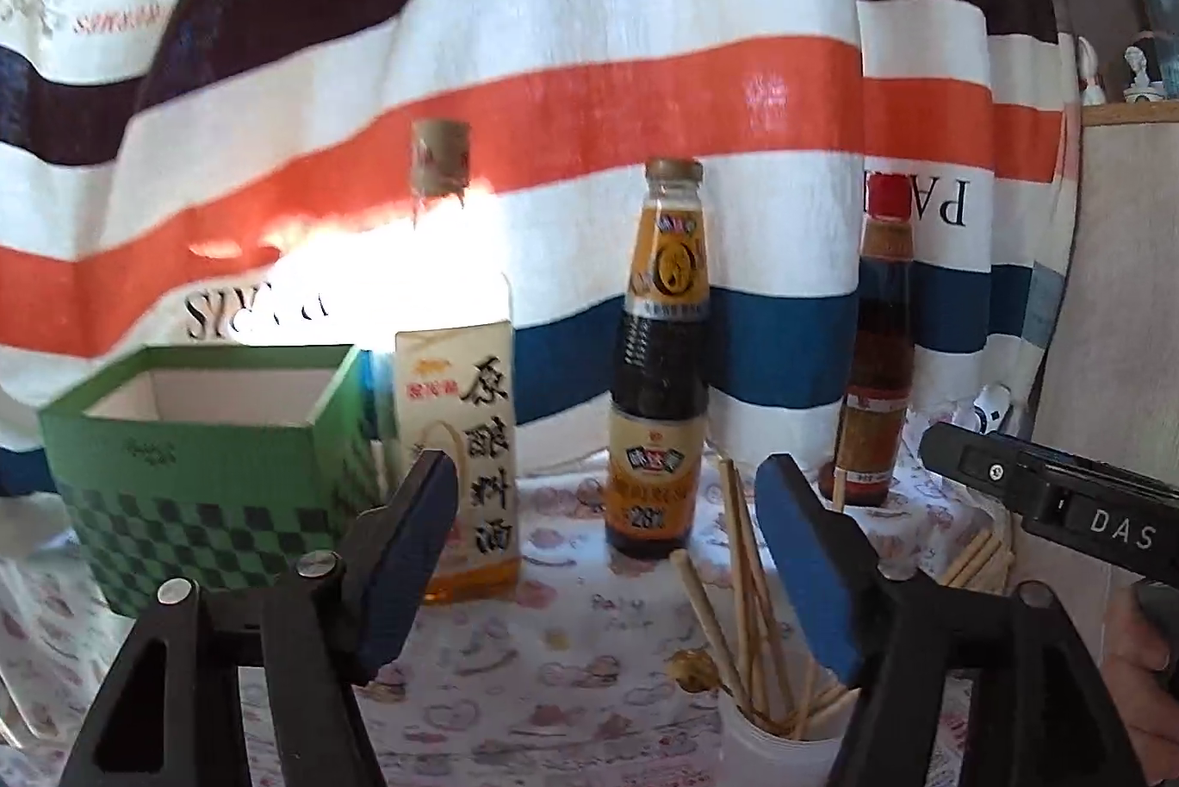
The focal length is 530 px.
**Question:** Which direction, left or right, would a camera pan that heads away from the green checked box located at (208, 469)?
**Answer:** Right.

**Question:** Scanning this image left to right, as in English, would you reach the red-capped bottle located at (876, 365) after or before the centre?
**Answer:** After.

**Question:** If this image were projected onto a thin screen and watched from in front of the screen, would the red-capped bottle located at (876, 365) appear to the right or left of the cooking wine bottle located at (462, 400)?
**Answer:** Right.

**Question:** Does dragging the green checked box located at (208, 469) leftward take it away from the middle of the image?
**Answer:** Yes.

